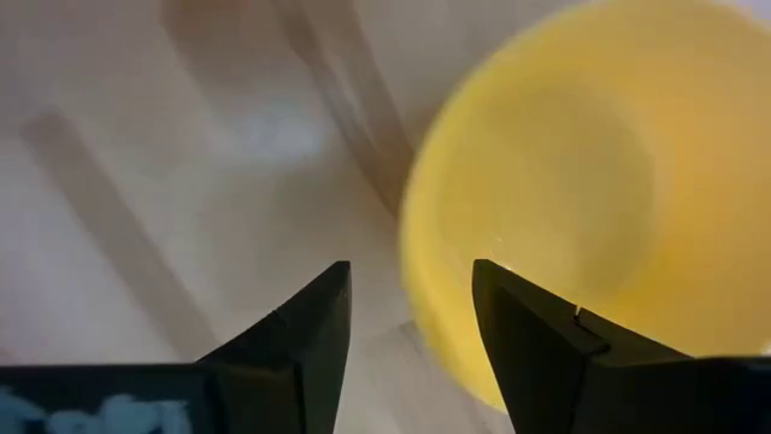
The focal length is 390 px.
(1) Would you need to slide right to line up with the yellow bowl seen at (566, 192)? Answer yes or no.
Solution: yes
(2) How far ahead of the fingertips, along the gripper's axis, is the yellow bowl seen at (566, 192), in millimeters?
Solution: 43 millimeters
